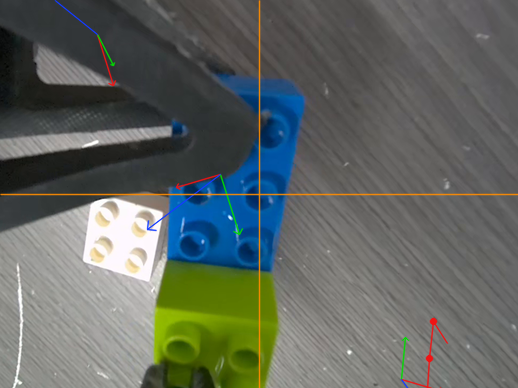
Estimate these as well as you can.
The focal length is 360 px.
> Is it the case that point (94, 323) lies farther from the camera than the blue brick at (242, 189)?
Yes.
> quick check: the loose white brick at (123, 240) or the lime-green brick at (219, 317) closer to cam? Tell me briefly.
It looks like the lime-green brick is nearer.
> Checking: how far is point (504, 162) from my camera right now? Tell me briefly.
Roughly 15.9 centimeters.
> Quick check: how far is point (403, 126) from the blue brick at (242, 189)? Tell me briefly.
My estimate is 9.2 centimeters.
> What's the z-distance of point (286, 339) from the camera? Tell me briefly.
It's about 17.9 centimeters away.
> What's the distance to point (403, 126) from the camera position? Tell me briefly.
Estimated at 15.4 centimeters.
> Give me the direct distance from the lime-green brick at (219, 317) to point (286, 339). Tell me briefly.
Straight line: 10.2 centimeters.
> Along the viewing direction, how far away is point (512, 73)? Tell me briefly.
15.0 centimeters, roughly.
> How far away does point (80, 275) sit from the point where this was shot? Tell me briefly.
Looks like 17.0 centimeters.
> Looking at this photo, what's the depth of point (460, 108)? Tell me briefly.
15.3 centimeters.
